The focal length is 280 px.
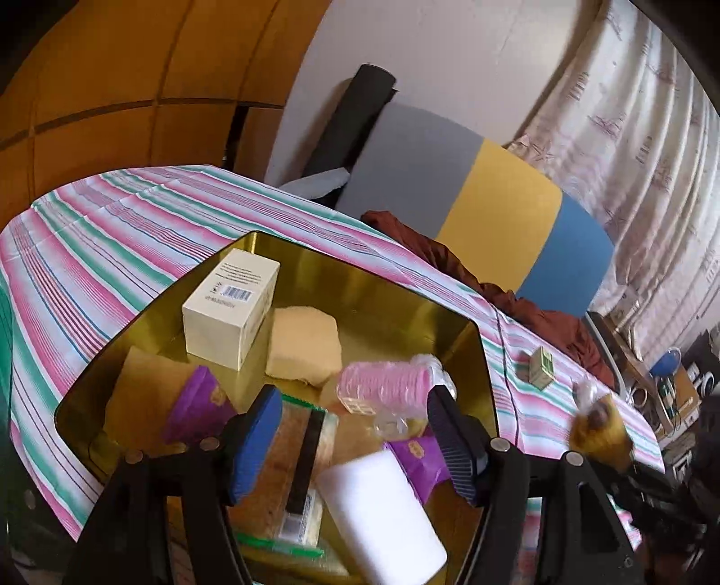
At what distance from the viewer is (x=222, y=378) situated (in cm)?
19.6

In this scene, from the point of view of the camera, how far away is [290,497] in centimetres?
12.6

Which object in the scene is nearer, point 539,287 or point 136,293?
point 136,293

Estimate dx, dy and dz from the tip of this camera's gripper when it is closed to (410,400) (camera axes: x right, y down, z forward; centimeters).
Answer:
(3.8, 2.3, 4.5)

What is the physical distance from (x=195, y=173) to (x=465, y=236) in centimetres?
84.4

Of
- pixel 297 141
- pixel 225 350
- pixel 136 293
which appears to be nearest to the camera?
pixel 225 350

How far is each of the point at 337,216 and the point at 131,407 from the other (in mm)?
448

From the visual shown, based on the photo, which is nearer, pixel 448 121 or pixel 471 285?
pixel 471 285

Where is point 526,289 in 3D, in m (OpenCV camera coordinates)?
(0.659, -0.093, 0.907)

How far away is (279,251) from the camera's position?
11.47 inches

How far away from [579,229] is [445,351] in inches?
38.57

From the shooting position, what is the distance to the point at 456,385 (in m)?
0.265

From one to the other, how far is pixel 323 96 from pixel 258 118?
33.2 centimetres

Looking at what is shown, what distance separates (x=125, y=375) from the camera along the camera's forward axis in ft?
0.412

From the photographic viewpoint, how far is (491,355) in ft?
1.135

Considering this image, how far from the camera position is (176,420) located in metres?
0.116

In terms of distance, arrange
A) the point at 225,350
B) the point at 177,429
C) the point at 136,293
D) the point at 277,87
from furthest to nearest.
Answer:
the point at 277,87, the point at 136,293, the point at 225,350, the point at 177,429

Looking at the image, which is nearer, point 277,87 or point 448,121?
point 448,121

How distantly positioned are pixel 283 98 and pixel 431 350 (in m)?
1.285

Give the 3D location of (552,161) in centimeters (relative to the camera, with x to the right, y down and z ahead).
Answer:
(85.0, -65.1, 81.7)

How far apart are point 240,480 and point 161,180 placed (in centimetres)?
59.5

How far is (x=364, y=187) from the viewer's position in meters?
0.912

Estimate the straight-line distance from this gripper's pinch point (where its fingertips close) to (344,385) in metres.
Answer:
0.068

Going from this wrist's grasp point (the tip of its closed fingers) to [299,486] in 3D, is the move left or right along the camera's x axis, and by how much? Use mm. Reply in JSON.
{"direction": "left", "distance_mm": 30}

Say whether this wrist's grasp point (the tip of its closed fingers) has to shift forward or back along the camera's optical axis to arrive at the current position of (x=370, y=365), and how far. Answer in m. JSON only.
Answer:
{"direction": "forward", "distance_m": 0.068}

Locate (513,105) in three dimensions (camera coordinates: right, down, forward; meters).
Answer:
(0.676, -0.885, 0.772)

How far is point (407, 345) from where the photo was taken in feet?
0.998
